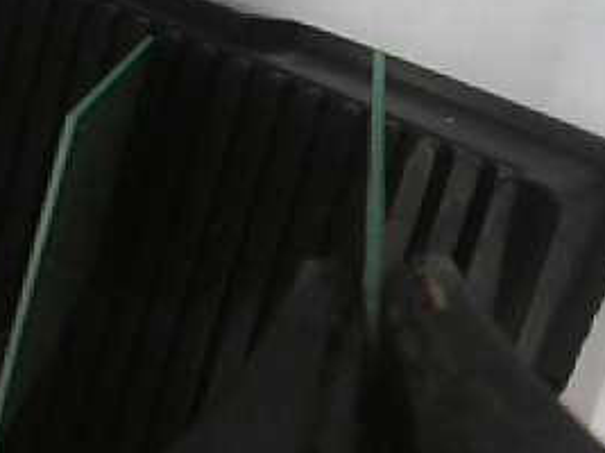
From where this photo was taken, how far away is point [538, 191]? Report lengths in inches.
8.1 inches
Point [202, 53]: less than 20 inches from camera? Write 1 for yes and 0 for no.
1
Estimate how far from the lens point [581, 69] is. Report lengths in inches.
9.3 inches
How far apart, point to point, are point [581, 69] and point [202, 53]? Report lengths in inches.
3.2 inches
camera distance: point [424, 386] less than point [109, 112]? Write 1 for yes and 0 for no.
1
